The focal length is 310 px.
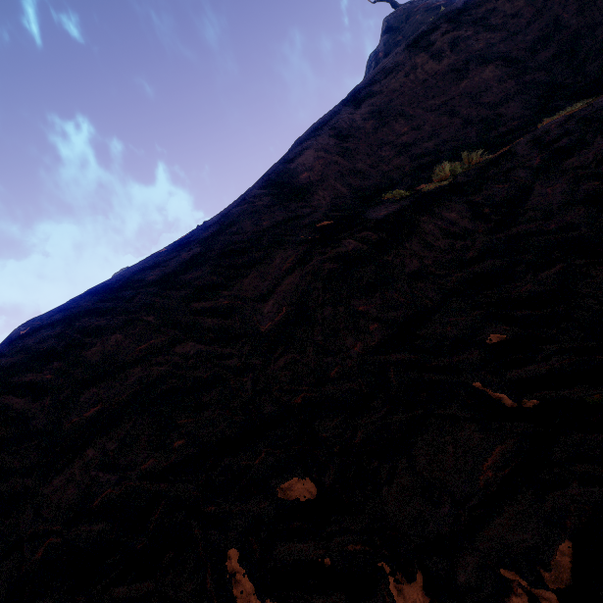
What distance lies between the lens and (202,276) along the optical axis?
21.9 ft

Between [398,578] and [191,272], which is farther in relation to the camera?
[191,272]

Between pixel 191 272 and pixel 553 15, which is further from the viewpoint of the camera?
pixel 553 15

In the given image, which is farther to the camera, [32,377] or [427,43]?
[427,43]

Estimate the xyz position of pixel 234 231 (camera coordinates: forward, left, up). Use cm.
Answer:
(798, 171, 179)

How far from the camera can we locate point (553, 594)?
6.66 ft

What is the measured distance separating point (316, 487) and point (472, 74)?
1255 centimetres

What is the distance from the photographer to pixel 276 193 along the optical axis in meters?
9.13

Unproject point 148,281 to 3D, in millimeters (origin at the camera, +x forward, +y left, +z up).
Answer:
(6933, 3409, 446)

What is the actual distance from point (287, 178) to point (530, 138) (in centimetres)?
599

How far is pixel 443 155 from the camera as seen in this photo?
29.5 ft

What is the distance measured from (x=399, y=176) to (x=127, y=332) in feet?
26.2

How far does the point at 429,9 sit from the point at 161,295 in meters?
22.8

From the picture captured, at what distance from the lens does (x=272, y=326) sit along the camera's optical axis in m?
5.13

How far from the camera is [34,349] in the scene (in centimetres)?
555

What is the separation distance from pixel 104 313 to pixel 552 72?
13.6 meters

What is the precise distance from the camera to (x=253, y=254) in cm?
689

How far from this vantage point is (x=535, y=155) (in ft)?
20.1

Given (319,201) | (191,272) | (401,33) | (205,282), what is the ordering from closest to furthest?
(205,282)
(191,272)
(319,201)
(401,33)

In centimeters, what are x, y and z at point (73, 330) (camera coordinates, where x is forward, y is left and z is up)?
(584, 429, -54)

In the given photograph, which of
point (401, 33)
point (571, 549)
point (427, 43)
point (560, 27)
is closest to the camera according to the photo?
point (571, 549)

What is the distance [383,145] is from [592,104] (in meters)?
4.99

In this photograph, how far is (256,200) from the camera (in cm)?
907
